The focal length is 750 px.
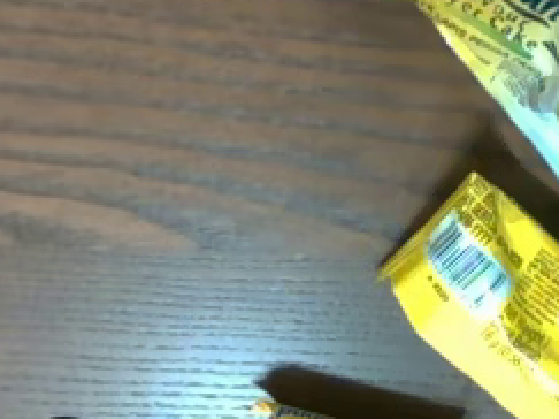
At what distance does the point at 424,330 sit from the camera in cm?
23.2

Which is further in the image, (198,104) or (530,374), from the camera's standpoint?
(198,104)

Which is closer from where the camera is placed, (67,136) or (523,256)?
(523,256)

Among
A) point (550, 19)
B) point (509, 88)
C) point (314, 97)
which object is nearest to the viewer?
point (550, 19)

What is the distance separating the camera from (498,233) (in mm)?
219

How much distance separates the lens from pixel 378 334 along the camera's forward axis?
0.842ft

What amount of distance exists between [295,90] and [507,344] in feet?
0.350

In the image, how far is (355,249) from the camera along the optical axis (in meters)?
0.254

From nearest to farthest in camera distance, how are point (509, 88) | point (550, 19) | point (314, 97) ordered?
point (550, 19)
point (509, 88)
point (314, 97)

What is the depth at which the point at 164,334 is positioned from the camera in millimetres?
267

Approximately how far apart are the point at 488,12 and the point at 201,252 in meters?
0.123

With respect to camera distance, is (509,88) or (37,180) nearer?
(509,88)

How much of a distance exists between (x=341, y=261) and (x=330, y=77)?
0.062m

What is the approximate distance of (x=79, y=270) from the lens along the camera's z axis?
0.268m

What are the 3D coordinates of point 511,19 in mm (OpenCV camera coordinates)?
(68, -56, 211)

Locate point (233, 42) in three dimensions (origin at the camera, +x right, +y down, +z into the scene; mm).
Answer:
(-14, -55, 252)

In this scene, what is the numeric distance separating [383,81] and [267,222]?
0.061m

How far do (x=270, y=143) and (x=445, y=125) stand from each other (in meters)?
0.058

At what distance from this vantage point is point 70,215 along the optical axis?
266mm

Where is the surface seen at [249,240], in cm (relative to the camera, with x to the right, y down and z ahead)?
(-0.9, 1.0, 25.9)

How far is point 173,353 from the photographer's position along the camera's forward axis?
267 mm

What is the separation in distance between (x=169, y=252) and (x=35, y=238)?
1.71 inches

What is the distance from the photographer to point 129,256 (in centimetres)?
26.5
